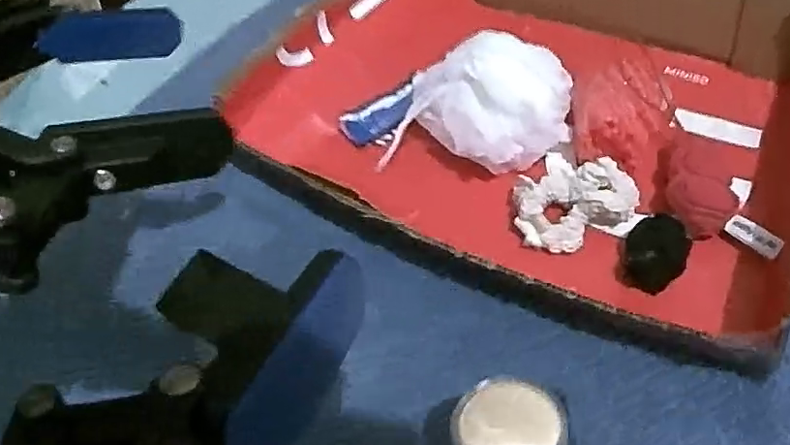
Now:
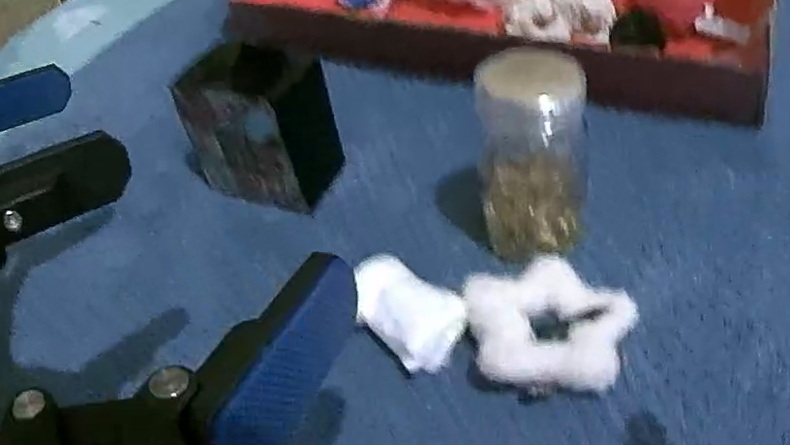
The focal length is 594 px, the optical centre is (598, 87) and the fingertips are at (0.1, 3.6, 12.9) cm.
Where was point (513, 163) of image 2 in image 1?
out of view
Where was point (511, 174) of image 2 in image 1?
out of view
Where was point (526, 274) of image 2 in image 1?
out of view
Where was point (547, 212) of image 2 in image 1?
out of view
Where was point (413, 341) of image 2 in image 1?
out of view
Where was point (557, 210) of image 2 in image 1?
out of view
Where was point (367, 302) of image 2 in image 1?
out of view
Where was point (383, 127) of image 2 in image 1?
[379, 328]
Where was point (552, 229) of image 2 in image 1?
out of view
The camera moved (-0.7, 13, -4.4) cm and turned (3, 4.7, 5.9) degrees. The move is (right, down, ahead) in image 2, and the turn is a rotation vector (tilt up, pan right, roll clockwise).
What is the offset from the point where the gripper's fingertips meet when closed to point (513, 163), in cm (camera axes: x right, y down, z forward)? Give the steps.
Same point in image 1: out of view, so can't triangulate
Estimated depth ≈ 21.1 cm
Right of the camera = (x − centre x) × depth / focal length = (513 − 598) × 21.1 / 594 = -3.0 cm
Down from the camera = (y − centre y) × depth / focal length = (163 − 87) × 21.1 / 594 = 2.7 cm
Offset = (right, down, depth) − fingertips = (-3.0, 2.7, 21.1) − (0.1, 3.6, 12.9) = (-3.1, -0.9, 8.2) cm
Would the fingertips close on that exact spot? no
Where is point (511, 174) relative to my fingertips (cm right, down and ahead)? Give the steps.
Same point in image 1: out of view, so can't triangulate
Estimated depth ≈ 21.4 cm
Right of the camera = (x − centre x) × depth / focal length = (511 − 598) × 21.4 / 594 = -3.1 cm
Down from the camera = (y − centre y) × depth / focal length = (174 − 87) × 21.4 / 594 = 3.1 cm
Offset = (right, down, depth) − fingertips = (-3.1, 3.1, 21.4) − (0.1, 3.6, 12.9) = (-3.2, -0.5, 8.5) cm
Would the fingertips close on that exact spot? no
